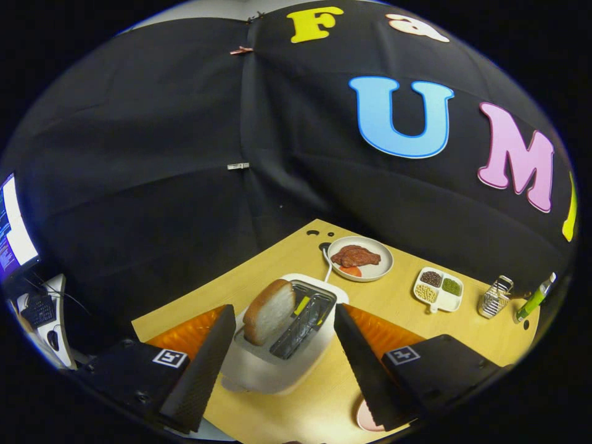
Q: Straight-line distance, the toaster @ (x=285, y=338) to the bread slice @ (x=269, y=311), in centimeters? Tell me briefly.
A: distance from the toaster @ (x=285, y=338) to the bread slice @ (x=269, y=311) is roughly 5.0 cm
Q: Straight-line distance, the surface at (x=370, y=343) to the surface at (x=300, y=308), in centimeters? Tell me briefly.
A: distance from the surface at (x=370, y=343) to the surface at (x=300, y=308) is roughly 18.3 cm
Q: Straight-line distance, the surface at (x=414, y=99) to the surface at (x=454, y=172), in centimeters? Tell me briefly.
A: distance from the surface at (x=414, y=99) to the surface at (x=454, y=172) is roughly 28.7 cm
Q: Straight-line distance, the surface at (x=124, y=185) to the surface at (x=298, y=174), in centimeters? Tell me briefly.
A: distance from the surface at (x=124, y=185) to the surface at (x=298, y=174) is roughly 69.9 cm
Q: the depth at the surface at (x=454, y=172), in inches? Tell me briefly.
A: From the lens, the surface at (x=454, y=172) is about 18.1 in away.
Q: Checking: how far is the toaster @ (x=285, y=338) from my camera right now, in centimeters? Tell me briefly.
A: The toaster @ (x=285, y=338) is at a depth of 20.4 cm.
